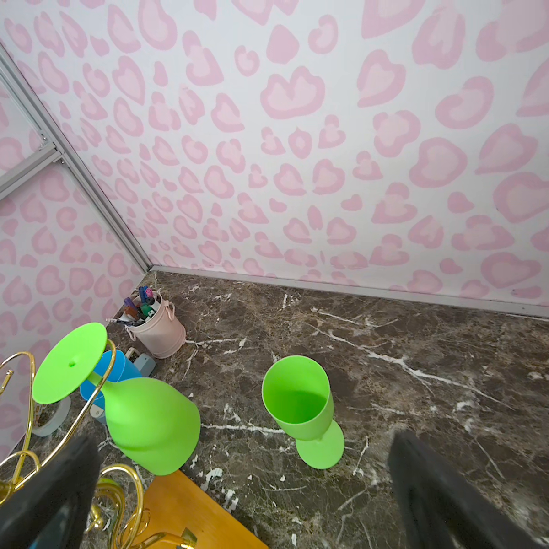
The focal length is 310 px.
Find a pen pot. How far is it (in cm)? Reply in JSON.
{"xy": [160, 332], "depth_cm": 65.7}
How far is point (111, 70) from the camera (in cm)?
57.0
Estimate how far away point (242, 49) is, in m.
0.452
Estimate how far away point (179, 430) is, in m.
0.329
